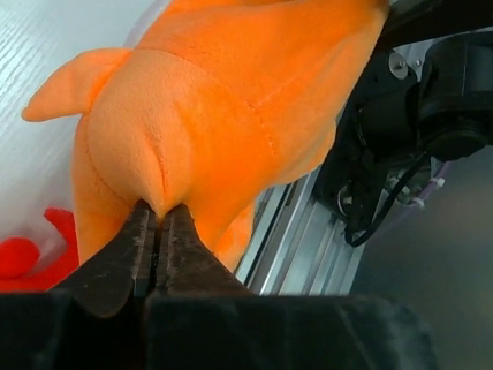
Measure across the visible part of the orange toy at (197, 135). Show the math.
Real size: about 12.9 cm
Edges: (75, 214), (386, 14)
Size in pixels = sqrt((386 - 75)^2 + (214 - 14)^2) = 370 px
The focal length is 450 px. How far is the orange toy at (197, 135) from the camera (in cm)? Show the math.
Distance = focal length * real size / size in pixels = 450 * 12.9 / 370 = 15.7 cm
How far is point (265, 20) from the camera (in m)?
0.157
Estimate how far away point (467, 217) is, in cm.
50.9
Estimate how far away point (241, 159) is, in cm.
14.9
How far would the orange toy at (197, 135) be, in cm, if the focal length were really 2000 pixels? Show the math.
Distance = focal length * real size / size in pixels = 2000 * 12.9 / 370 = 69.7 cm
